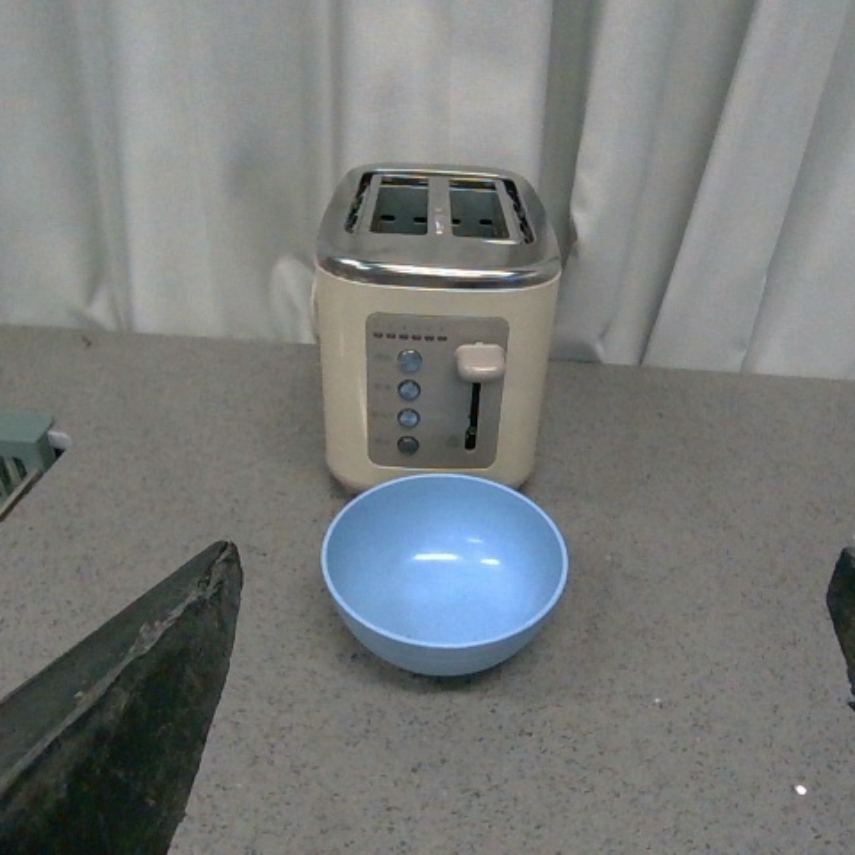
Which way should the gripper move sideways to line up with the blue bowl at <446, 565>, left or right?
left

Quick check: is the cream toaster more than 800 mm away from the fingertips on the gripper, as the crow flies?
No.

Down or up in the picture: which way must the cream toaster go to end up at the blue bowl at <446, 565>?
down

